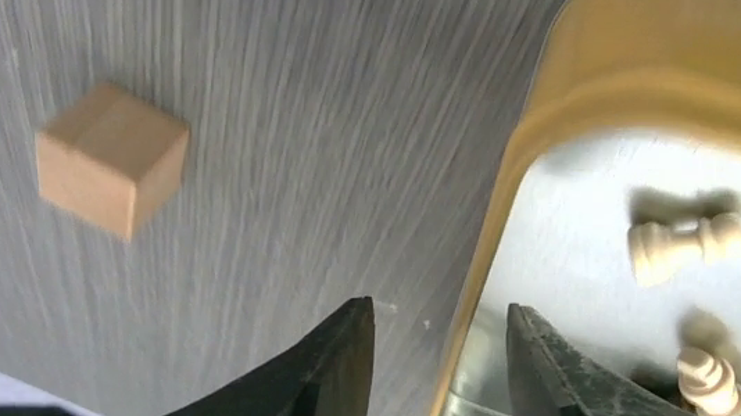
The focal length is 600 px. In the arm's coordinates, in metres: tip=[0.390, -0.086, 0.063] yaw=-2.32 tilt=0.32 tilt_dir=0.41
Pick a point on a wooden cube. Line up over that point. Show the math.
Wooden cube: at (111, 146)
Where the gripper would land: (479, 202)
Offset right in the picture ≈ -0.103 m
Offset up in the picture ≈ 0.017 m
Picture right, in the arm's axes = (cos(yaw), sin(yaw)) = (cos(-2.32), sin(-2.32)) = (-0.681, -0.732)
Picture up, in the arm's axes = (-sin(yaw), cos(yaw)) = (0.732, -0.681)
Move = offset right × picture right + offset up × picture up = -0.103 × (-0.681, -0.732) + 0.017 × (0.732, -0.681) = (0.083, 0.064) m
Goal = tip + move = (0.390, -0.086) + (0.083, 0.064) = (0.473, -0.022) m
Length of the move = √(0.083² + 0.064²) = 0.105 m
Lined up before moving (within 0.02 m)? 0.105 ≥ 0.02, so no
